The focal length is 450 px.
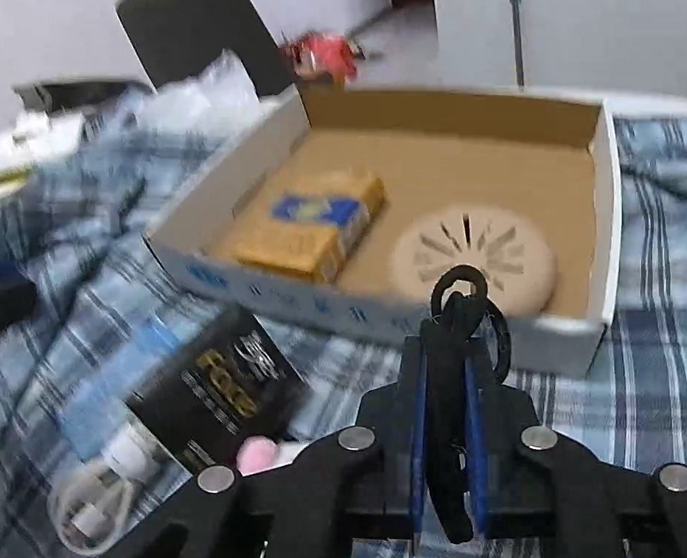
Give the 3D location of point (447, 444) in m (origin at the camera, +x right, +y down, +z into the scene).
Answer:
(0.023, 0.039, 0.098)

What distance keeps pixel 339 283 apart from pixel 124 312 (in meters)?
0.140

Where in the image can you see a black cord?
(465, 309)

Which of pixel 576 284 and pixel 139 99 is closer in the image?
pixel 576 284

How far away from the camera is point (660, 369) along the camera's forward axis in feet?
0.518

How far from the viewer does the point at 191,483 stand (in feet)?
0.234

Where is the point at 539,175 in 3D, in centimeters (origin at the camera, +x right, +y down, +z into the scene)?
(12.4, -6.6, 26.4)

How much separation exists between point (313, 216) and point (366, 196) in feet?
0.113

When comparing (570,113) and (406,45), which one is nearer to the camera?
(570,113)

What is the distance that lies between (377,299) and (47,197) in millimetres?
299

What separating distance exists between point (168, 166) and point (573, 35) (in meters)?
1.198

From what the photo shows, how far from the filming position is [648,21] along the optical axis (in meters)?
0.881

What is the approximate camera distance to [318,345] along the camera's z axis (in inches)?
8.55

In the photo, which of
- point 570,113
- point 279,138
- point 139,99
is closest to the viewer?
point 570,113

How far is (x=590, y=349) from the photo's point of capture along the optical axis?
0.151 meters

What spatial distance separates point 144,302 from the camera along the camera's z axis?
0.269 m

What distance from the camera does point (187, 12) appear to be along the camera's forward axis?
0.816 m

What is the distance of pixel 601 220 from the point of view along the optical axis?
0.669 feet
